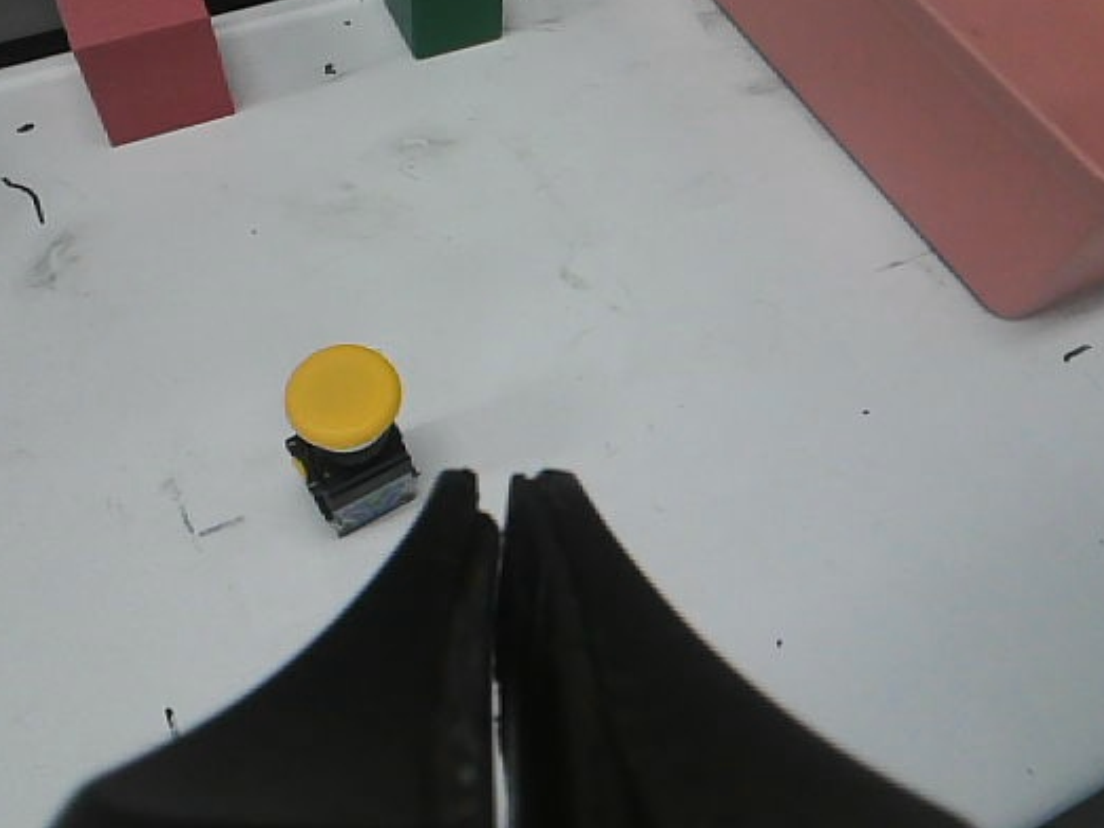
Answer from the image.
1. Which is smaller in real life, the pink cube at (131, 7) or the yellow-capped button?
the yellow-capped button
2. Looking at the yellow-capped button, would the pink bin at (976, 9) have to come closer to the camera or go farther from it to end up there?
closer
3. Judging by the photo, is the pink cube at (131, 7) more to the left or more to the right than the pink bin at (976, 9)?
left
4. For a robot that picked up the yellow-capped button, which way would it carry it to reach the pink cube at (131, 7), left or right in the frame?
left
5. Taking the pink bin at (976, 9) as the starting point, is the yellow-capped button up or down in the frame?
down
